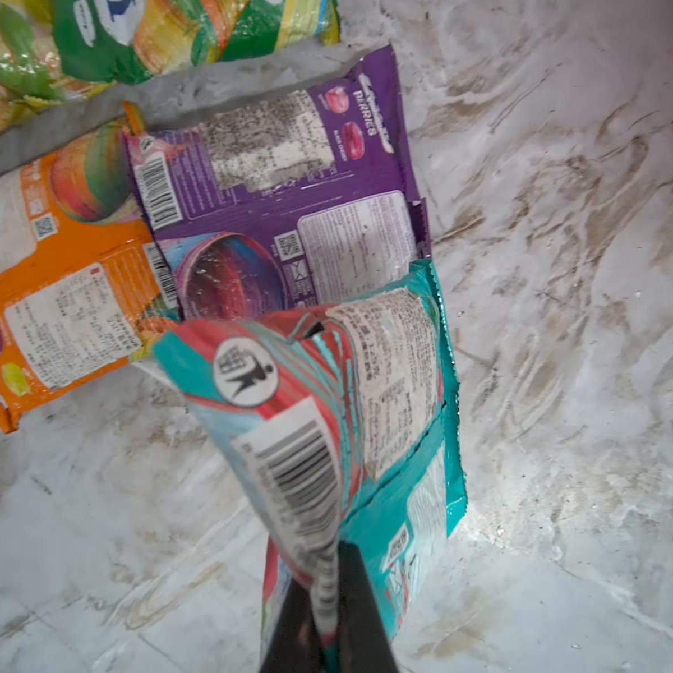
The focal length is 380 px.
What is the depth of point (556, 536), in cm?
22.5
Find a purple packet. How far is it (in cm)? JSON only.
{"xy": [284, 206], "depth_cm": 18.8}
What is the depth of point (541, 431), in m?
0.224
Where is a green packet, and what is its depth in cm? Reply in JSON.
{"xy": [124, 40], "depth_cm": 20.0}
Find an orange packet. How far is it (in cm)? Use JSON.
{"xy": [41, 279], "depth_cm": 20.0}
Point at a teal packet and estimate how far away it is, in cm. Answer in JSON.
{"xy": [337, 384], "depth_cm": 8.4}
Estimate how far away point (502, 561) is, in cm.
22.7
